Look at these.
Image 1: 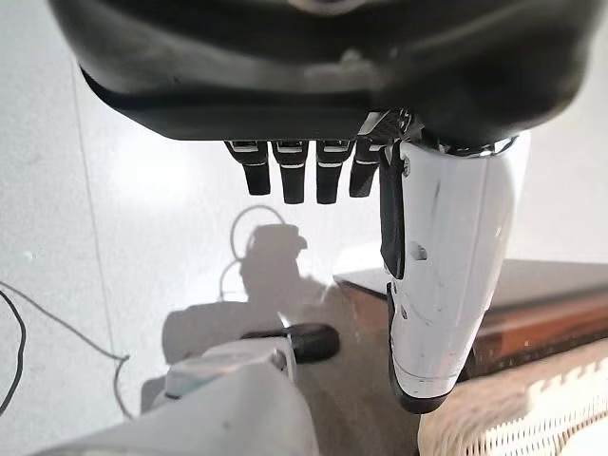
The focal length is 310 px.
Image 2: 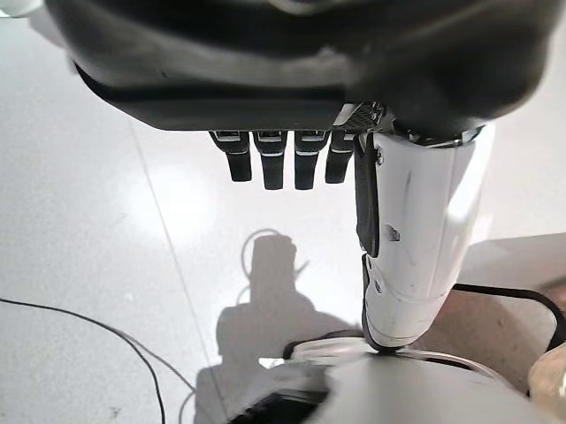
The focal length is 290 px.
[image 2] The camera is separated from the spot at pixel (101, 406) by 513 mm.
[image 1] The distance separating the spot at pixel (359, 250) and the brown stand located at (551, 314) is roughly 336 mm.
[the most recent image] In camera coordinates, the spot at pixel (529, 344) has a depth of 571 mm.
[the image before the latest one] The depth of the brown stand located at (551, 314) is 284 mm.
